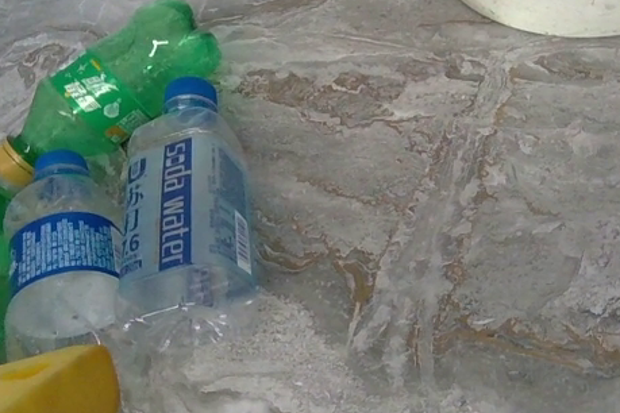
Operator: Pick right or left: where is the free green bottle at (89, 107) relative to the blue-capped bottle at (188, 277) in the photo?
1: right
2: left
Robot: 2
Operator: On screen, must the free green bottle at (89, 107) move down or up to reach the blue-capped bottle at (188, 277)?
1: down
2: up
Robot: 1
